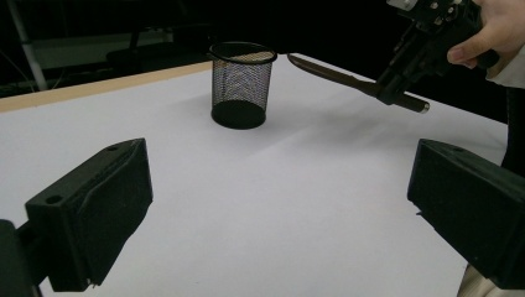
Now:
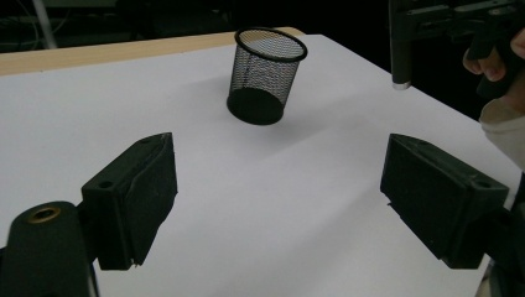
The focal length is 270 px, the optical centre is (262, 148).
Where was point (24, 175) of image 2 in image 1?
[18, 191]
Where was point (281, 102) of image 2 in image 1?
[261, 104]
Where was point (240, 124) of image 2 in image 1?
[225, 130]
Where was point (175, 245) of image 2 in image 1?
[167, 236]
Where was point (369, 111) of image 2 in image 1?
[349, 108]
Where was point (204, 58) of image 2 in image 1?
[188, 81]
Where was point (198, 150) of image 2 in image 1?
[186, 155]
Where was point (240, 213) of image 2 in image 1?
[230, 203]
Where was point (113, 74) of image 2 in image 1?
[102, 102]
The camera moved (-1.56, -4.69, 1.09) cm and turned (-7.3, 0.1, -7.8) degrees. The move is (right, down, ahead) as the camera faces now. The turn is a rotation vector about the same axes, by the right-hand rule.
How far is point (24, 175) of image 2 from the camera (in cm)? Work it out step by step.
Same point in image 1: (18, 191)
Lens distortion: small
Corrected for the turn = (18, 191) rotated by (7.3, -0.1, 7.8) degrees = (17, 123)
Shift in y = 123 - 175 = -52 px
Pixels from centre = 123 - 148 = -25 px
Depth = (focal length * move down - pixels from centre * move ahead) / shift = (270 * (-4.69) - (-25) * 1.09) / (-52) = (-1266.3 - (-27.25)) / (-52) = -1239.05 / (-52) = 23.8 cm
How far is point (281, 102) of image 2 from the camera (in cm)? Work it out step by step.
Same point in image 1: (261, 104)
Lens distortion: small
Corrected for the turn = (261, 104) rotated by (7.3, -0.1, 7.8) degrees = (269, 68)
Shift in y = 68 - 102 = -34 px
Pixels from centre = 68 - 148 = -80 px
Depth = (focal length * move down - pixels from centre * move ahead) / shift = (270 * (-4.69) - (-80) * 1.09) / (-34) = (-1266.3 - (-87.2)) / (-34) = -1179.1 / (-34) = 34.7 cm
